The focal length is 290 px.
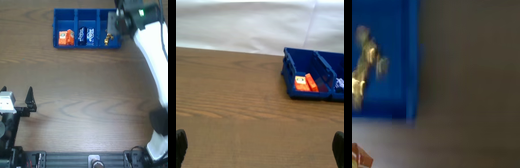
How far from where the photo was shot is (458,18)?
1.143ft

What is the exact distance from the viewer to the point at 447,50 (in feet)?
1.130

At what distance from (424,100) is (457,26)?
92mm

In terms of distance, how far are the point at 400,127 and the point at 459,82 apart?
8.5cm

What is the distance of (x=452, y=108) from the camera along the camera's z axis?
34.2cm

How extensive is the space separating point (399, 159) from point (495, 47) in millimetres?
167

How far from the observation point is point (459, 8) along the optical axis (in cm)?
34.9

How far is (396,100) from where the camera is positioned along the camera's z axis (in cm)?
31.8

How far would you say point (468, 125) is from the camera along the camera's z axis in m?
0.344

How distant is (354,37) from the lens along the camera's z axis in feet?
1.028

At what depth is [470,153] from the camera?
1.123 feet

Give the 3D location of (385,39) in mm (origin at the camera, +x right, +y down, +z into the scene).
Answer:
(-56, -49, 320)

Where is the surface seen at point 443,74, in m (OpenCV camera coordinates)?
(0.007, -0.010, 0.342)

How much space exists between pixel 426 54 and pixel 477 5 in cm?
8.0

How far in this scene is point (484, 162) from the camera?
0.344 meters

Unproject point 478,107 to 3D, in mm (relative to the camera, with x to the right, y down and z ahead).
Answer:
(45, 27, 347)

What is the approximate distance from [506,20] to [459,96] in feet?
0.330

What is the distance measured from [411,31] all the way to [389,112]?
8.7cm
